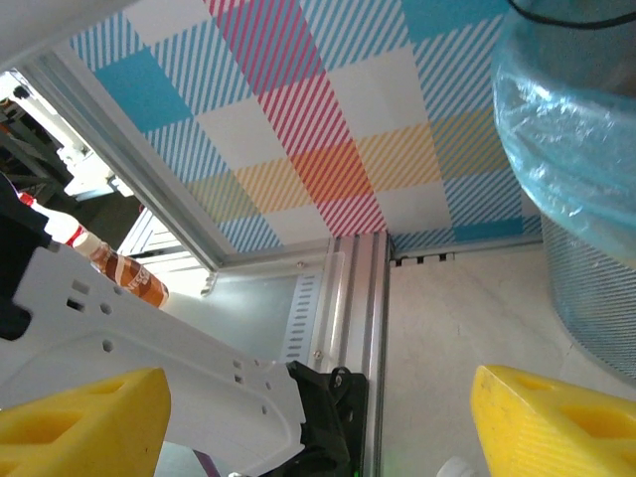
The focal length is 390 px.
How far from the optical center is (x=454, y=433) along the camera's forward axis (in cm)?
36.3

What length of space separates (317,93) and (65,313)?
34.0 centimetres

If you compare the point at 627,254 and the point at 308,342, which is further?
the point at 308,342

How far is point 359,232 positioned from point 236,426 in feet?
1.269

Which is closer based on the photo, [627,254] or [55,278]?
[55,278]

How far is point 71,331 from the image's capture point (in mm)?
160

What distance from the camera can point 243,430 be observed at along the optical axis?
0.236 metres

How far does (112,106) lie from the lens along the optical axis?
47.8 centimetres

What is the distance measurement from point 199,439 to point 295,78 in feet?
1.139

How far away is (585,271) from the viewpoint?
11.31 inches

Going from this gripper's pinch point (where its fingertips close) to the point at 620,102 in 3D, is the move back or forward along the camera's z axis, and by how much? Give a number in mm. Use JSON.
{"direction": "forward", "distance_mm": 79}

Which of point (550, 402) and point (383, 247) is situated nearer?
point (550, 402)

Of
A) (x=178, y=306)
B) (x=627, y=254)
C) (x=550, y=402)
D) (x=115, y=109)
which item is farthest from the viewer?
(x=178, y=306)

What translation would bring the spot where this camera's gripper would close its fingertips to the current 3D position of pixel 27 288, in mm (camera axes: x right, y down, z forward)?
(-116, -16, 62)

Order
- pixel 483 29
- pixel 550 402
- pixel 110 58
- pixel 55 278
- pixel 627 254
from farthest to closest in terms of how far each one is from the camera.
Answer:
pixel 110 58 → pixel 483 29 → pixel 627 254 → pixel 55 278 → pixel 550 402

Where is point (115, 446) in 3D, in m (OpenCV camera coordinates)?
(-0.036, 0.037, 0.070)

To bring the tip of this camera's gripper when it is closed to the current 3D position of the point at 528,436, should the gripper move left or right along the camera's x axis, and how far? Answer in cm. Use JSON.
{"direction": "right", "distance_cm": 3.8}

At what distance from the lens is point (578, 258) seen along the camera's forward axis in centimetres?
28.6

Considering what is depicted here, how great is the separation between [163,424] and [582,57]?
15.03 inches

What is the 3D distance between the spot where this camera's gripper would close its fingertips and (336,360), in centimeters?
38.5

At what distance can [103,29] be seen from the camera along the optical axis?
0.405m

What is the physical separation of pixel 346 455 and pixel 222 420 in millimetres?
118

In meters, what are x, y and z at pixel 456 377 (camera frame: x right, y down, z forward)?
(0.146, 0.140, 0.396)

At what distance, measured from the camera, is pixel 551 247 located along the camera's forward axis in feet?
1.099

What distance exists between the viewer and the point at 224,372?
22.8cm

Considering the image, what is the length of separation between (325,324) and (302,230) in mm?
160

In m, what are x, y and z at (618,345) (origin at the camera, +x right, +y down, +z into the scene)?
(0.249, 0.086, 0.315)
